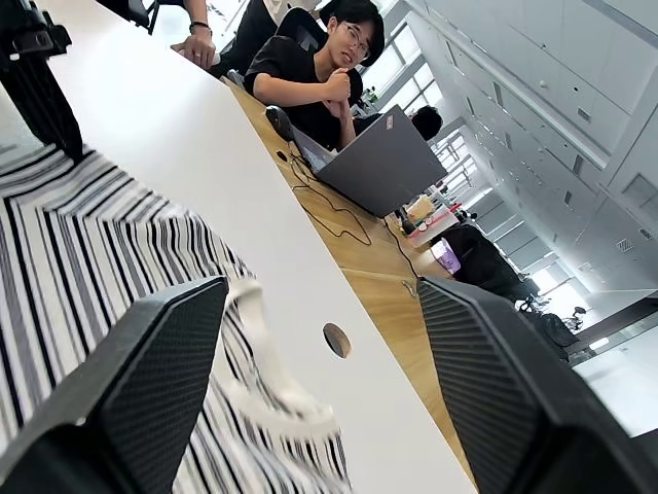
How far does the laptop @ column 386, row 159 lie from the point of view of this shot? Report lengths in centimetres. 76.1 cm.
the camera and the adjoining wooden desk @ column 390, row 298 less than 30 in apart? Yes.
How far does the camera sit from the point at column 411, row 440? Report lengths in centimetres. 36.6 cm.
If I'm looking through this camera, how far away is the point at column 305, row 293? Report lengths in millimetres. 401 mm.
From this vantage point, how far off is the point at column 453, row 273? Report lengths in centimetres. 130.7 cm.
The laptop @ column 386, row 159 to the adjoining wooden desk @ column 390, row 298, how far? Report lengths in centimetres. 35.8 cm.
